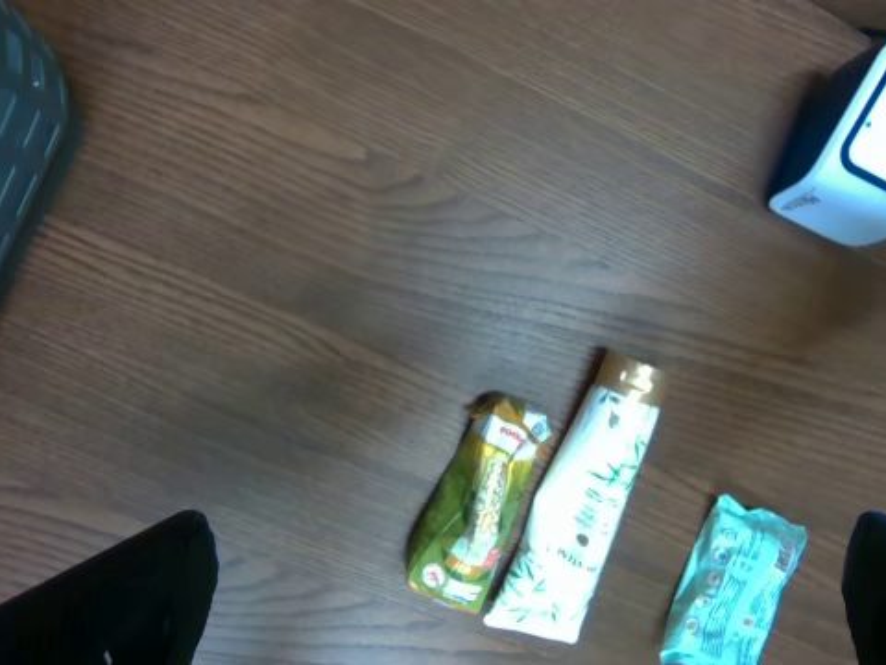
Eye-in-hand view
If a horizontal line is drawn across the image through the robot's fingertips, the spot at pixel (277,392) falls above it.
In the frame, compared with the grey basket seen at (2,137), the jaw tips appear lower.
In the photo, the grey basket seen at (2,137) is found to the left of the gripper.
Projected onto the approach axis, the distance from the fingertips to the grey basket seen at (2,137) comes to 24.4 cm.
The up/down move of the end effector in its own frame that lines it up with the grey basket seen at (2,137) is 2.9 cm up.
